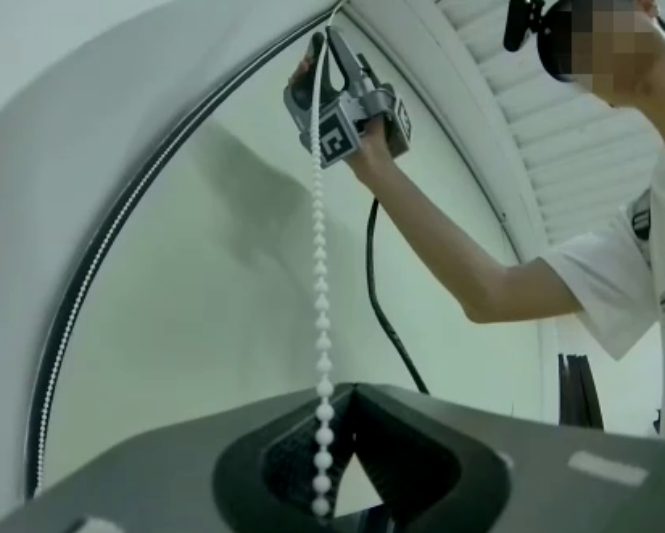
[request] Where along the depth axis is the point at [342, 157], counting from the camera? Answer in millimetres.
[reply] About 271 millimetres.
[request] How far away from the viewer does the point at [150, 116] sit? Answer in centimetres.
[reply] 26 centimetres.
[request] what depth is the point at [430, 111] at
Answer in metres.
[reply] The depth is 1.06 metres.
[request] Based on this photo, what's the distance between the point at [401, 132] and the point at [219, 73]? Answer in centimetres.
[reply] Roughly 33 centimetres.
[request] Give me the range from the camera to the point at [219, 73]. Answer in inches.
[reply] Approximately 13 inches.
